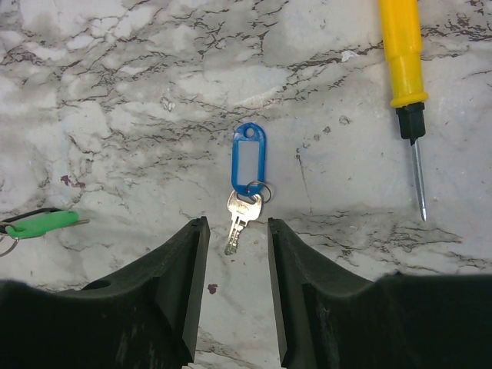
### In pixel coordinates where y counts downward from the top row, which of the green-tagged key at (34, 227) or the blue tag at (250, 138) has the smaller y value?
the blue tag

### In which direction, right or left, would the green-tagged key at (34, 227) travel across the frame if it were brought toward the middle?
right

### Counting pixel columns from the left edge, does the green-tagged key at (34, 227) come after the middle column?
no

